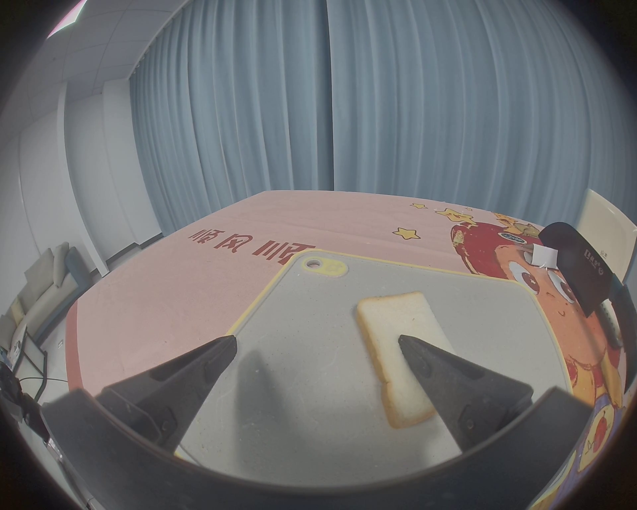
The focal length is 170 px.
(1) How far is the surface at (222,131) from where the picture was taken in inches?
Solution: 39.3 in
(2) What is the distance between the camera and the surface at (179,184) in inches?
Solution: 58.1 in
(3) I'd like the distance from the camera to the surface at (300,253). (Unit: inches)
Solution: 7.2 in
